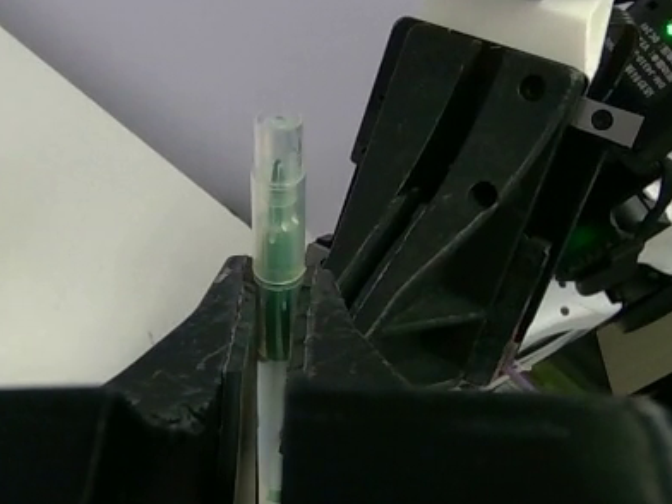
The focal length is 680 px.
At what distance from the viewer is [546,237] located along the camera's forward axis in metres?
0.214

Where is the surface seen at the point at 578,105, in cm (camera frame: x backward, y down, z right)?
(-19.7, -4.3, 7.1)

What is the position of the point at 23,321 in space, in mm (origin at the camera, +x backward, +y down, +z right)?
(-500, 52, -235)

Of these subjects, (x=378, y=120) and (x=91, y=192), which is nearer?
(x=378, y=120)

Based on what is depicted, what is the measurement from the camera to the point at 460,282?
20.3 centimetres

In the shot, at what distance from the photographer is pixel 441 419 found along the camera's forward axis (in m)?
0.034

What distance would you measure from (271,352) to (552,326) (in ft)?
1.426

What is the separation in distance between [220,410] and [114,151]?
2.144ft

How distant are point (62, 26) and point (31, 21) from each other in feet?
0.117

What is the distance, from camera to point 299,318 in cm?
11.1

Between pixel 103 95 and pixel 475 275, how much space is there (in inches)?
25.42

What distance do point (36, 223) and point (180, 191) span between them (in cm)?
18.5

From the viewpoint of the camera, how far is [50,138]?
62.9 centimetres

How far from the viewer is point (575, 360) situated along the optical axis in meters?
3.358

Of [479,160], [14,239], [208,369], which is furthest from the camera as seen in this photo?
[14,239]

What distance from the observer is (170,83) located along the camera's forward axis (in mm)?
725

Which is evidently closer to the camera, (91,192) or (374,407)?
(374,407)

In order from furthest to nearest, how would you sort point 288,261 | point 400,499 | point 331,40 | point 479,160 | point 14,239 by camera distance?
point 331,40 → point 14,239 → point 479,160 → point 288,261 → point 400,499

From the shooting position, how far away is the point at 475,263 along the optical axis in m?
0.202

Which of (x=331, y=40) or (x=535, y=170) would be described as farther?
(x=331, y=40)

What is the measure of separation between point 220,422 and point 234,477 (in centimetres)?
1.1

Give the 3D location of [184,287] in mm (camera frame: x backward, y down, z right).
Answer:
(-638, 33, -144)

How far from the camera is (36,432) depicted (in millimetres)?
33
